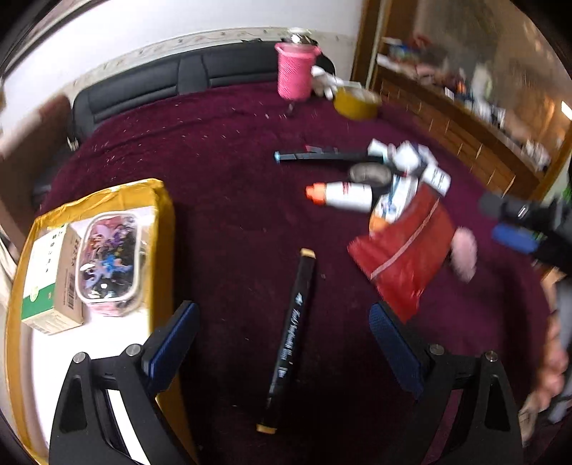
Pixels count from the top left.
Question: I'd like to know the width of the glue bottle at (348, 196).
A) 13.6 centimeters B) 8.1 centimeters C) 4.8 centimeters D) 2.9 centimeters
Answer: D) 2.9 centimeters

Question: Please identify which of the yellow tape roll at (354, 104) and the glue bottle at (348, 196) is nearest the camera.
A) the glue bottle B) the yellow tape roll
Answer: A) the glue bottle

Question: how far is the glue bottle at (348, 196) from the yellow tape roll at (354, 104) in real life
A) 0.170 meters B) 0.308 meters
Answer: B) 0.308 meters

